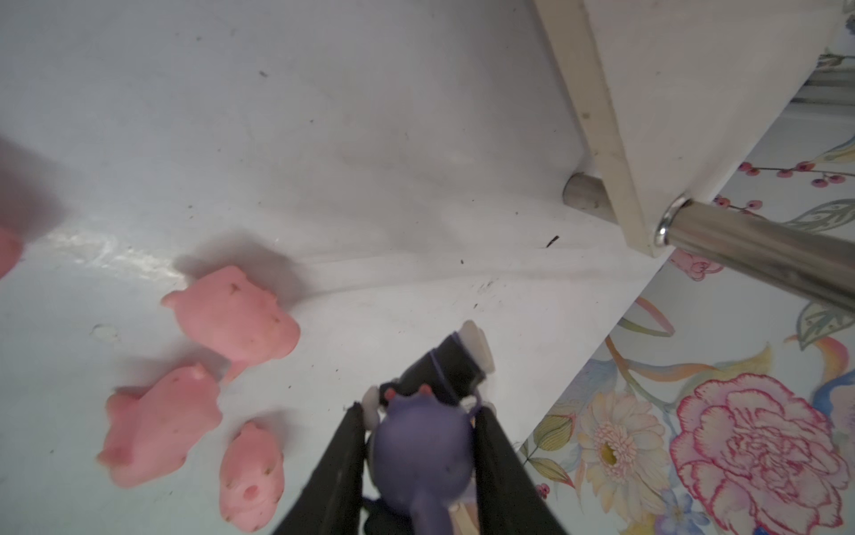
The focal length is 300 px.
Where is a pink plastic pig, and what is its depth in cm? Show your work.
Pixel: (161, 422)
Opposite edges: (145, 392), (176, 469)
Size in the image = sqrt((176 - 145)^2 + (469 - 392)^2) = 83 px
Physical size ≈ 3.3 cm
Depth = focal length * physical size / size in the image = 300 * 3.3 / 83 = 11.9 cm
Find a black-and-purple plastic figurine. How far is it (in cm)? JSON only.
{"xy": [425, 448], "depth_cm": 7.9}
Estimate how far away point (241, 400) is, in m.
0.162
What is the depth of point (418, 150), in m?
0.151
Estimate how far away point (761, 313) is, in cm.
36.4
